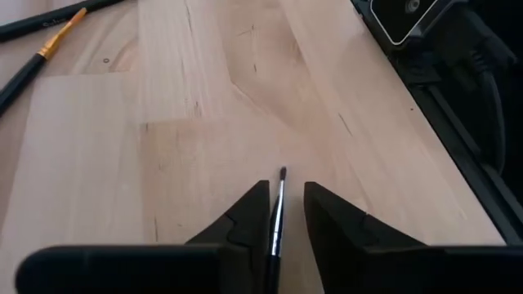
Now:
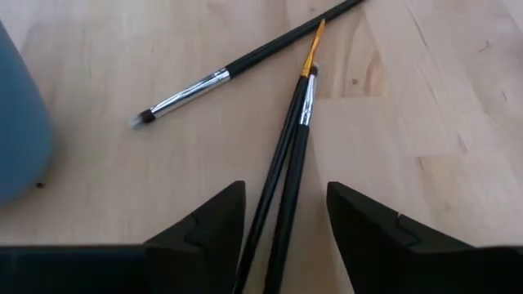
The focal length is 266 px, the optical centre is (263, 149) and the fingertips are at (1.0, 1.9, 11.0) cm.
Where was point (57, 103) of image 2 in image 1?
out of view
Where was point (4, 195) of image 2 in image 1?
out of view
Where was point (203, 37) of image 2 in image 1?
out of view
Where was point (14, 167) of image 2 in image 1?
out of view
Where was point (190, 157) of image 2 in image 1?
out of view
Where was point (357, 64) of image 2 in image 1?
[113, 46]
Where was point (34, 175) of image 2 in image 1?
out of view
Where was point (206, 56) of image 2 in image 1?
out of view
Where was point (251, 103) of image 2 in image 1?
out of view
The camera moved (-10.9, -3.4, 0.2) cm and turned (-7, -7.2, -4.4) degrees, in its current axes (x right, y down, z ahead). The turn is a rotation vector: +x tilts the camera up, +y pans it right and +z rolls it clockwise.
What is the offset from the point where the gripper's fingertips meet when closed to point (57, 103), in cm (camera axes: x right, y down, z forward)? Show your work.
In image 1: out of view, so can't triangulate
Estimated depth ≈ 12.3 cm
Right of the camera ≈ -9.7 cm
Down from the camera ≈ -2.2 cm
Offset = (right, down, depth) − fingertips = (-9.7, -2.2, 12.3) − (1.0, 1.9, 11.0) = (-10.7, -4.1, 1.3) cm
Between the fingers? no
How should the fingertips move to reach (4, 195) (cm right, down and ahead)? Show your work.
In image 1: out of view, so can't triangulate
Estimated depth ≈ 9.8 cm
Right of the camera ≈ -9.7 cm
Down from the camera ≈ 1.7 cm
Offset = (right, down, depth) − fingertips = (-9.7, 1.7, 9.8) − (1.0, 1.9, 11.0) = (-10.7, -0.2, -1.2) cm
Between the fingers? no
